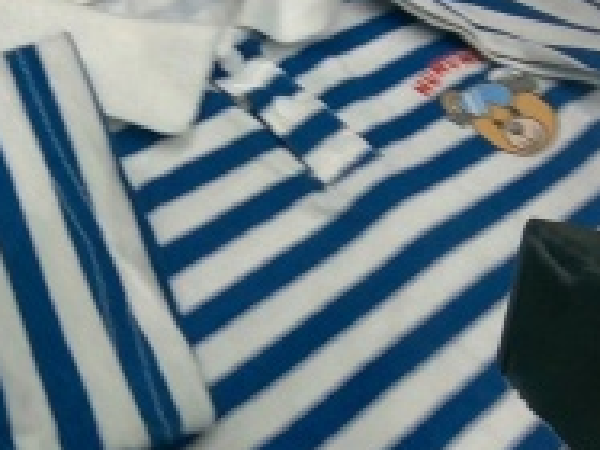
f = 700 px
Query: depth of the surface at (216,261)
Use centimeters.
Result: 18.6
Query: Depth to the surface at (136,384), please. Use centimeters.
Result: 15.4
Query: Give me the depth of the striped romper at (389,377). Use centimeters.
Result: 18.1
